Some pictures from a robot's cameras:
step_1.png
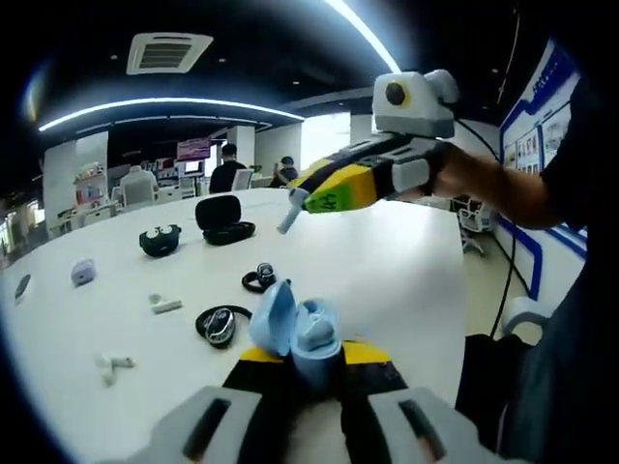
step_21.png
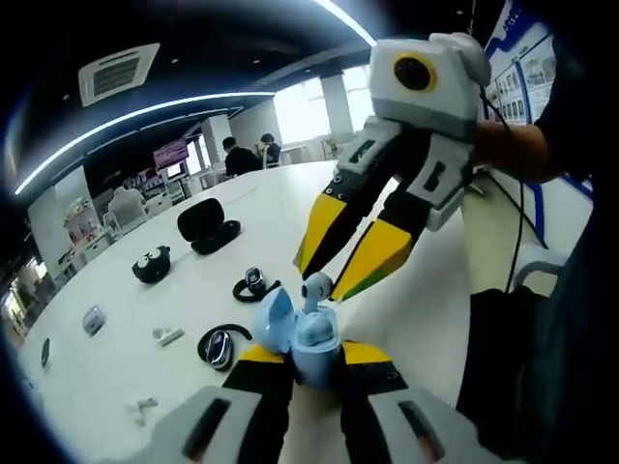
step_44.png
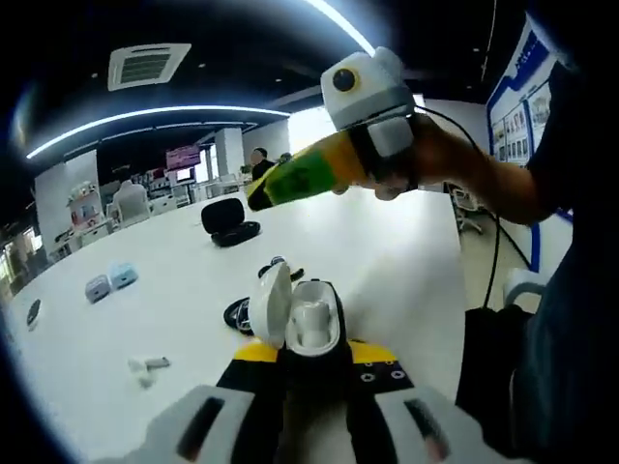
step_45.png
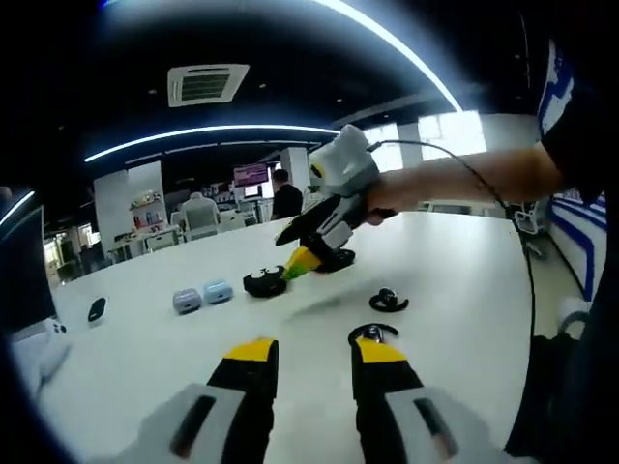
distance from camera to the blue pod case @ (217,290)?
approximately 0.282 metres
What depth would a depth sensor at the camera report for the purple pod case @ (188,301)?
approximately 0.255 metres
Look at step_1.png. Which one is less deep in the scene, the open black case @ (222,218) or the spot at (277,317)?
the spot at (277,317)
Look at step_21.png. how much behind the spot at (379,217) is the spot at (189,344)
approximately 0.039 metres
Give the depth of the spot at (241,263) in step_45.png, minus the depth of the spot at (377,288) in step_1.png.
0.275 metres
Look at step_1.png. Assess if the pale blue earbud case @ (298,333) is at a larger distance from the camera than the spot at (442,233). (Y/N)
N
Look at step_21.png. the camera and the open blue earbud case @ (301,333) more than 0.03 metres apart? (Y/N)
Y
